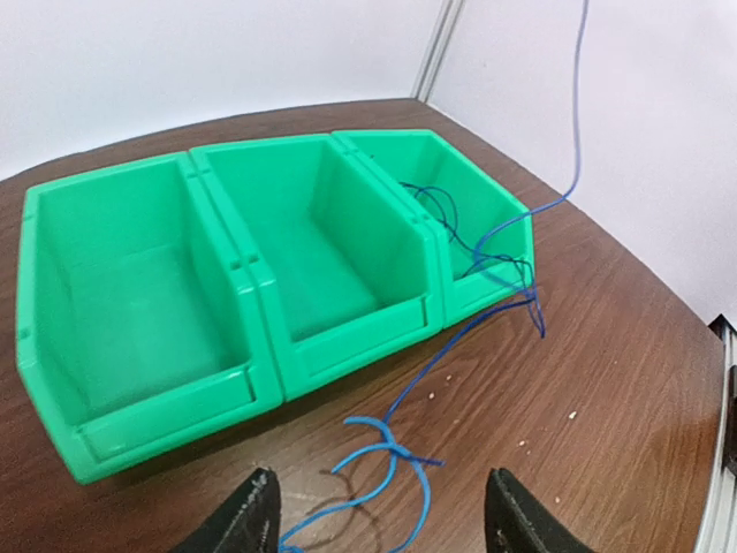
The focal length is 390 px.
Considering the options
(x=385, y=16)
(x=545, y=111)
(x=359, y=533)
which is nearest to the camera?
(x=359, y=533)

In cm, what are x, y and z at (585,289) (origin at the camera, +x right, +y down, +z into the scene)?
(23.7, 0.2, 40.1)

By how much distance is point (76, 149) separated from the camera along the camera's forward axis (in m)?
0.35

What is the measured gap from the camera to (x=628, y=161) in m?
0.50

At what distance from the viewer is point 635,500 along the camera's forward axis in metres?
0.23

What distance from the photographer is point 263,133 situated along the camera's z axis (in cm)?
44.5

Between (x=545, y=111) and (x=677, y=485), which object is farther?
(x=545, y=111)

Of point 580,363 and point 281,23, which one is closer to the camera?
point 580,363

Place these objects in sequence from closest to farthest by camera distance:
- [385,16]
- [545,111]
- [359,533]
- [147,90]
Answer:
[359,533] < [147,90] < [385,16] < [545,111]

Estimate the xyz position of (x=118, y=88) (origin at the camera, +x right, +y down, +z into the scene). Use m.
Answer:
(-0.307, -0.236, 0.345)

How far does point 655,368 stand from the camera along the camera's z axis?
0.34 metres

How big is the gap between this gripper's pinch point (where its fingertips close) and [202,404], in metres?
0.12

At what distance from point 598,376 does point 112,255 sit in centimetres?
42.5

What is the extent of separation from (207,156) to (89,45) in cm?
26.3

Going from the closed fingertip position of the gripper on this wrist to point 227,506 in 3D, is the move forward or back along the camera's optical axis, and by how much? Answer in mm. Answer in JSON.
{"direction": "back", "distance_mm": 23}

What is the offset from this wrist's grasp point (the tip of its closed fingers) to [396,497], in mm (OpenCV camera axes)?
(10, 68, 110)

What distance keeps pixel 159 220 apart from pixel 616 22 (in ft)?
2.16

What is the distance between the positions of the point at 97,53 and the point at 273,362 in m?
0.41

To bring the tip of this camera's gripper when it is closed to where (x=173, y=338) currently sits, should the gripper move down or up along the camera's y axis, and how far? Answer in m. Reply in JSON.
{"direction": "up", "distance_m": 0.020}

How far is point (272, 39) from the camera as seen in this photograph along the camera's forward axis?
1.463ft

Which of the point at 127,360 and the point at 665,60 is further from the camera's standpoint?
the point at 665,60

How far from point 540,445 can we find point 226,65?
0.55 metres

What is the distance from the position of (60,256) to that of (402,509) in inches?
11.10

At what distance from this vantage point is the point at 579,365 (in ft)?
1.03

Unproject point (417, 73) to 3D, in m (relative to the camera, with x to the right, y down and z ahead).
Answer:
(0.078, -0.426, 0.687)

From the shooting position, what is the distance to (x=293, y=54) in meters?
0.49

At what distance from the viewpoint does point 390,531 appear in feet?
0.61
